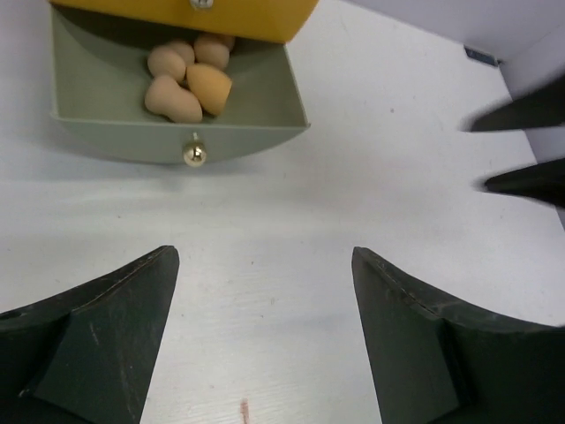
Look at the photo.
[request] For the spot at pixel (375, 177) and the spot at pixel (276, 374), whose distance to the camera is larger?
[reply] spot at pixel (375, 177)
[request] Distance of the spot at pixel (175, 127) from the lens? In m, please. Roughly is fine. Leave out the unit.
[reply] 0.28
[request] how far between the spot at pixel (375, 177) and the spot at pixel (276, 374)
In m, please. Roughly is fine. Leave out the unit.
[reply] 0.30
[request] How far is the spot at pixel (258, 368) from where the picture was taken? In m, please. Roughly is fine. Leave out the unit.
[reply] 0.34
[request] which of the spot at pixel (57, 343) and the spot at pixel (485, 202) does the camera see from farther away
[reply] spot at pixel (485, 202)
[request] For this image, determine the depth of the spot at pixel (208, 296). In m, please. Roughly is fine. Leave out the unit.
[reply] 0.34
